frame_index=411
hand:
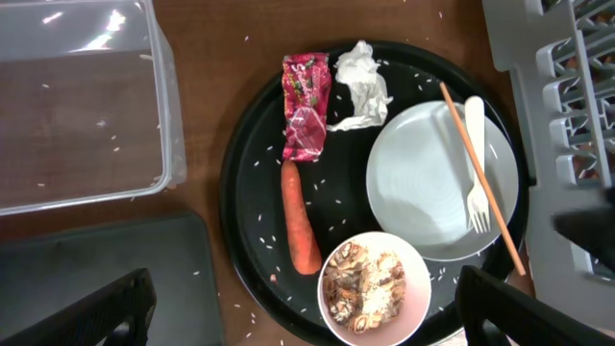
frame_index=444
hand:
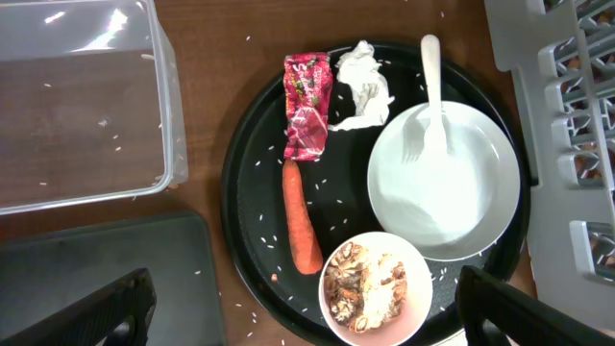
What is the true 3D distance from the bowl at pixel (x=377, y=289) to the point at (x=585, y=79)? About 0.298 m.
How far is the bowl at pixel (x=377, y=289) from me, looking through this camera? About 0.344 m.
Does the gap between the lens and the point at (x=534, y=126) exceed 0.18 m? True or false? True.
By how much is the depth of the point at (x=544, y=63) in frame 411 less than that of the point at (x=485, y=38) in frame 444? 0.062 m.
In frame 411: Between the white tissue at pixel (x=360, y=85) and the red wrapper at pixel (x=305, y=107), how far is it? About 0.068 m.
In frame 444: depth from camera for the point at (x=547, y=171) About 0.353 m.
